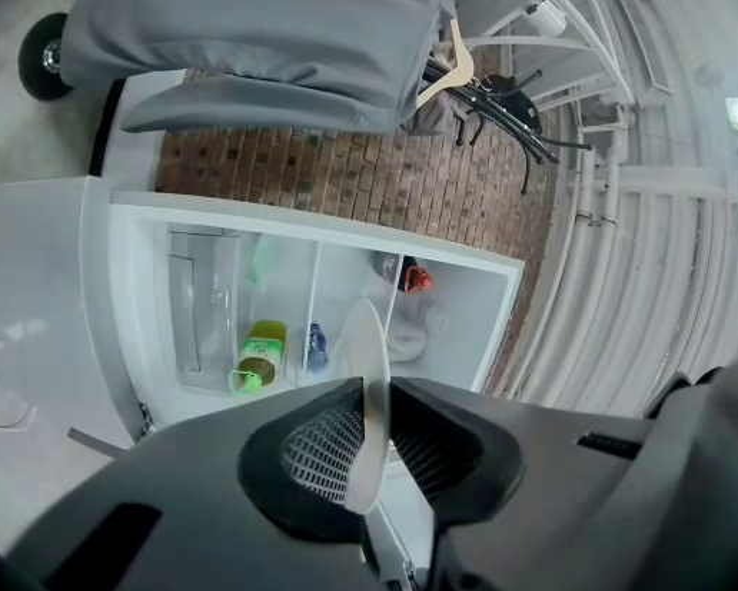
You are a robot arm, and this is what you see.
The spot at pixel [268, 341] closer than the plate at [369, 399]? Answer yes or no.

No.

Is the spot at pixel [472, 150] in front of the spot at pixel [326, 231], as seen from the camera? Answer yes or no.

No.

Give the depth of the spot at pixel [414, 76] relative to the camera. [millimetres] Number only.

316

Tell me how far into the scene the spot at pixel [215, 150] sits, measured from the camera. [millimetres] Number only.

597

